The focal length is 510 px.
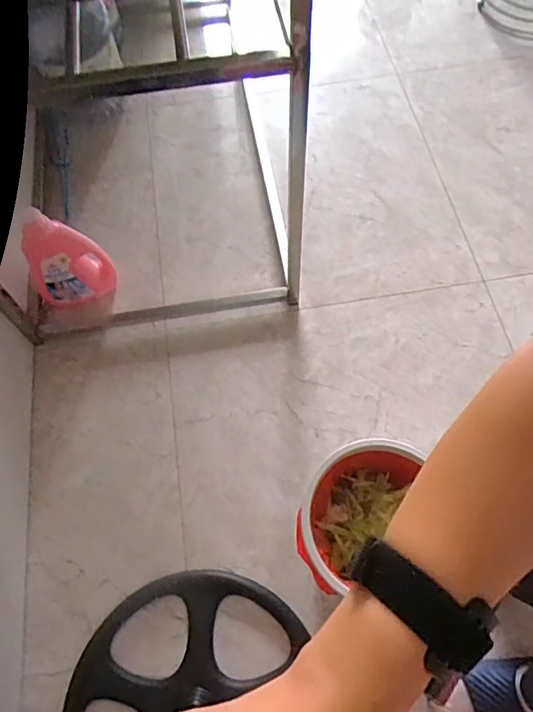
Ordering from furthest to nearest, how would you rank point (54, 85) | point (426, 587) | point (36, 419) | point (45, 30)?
point (54, 85)
point (45, 30)
point (36, 419)
point (426, 587)

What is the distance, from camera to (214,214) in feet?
4.690

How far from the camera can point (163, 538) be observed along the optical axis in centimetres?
103.0

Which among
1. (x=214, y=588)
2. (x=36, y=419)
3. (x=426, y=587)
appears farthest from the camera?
(x=36, y=419)

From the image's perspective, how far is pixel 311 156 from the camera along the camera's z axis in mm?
1531

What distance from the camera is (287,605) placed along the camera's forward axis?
3.155ft

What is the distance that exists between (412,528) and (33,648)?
1008 mm

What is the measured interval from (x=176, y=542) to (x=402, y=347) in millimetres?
663

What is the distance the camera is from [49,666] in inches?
37.22

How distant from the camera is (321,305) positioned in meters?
1.259

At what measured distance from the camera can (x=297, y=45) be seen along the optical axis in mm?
694

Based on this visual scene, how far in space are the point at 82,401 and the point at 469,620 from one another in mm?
1077

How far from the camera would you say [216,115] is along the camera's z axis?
164.5 cm

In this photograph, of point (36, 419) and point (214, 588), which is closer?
point (214, 588)

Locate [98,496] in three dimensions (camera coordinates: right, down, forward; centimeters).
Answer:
(-34.6, 28.9, 105.6)

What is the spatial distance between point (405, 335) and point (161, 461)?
63.3 cm

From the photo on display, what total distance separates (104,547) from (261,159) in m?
1.099

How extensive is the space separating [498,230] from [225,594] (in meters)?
1.103

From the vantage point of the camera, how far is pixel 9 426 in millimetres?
1105

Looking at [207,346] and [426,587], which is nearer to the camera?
[426,587]

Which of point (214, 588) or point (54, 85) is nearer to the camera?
point (214, 588)

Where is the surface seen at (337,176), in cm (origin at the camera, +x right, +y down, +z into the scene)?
(20.7, -52.6, 150.1)

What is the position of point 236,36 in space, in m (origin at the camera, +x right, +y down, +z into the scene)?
(-0.108, -1.132, 1.818)
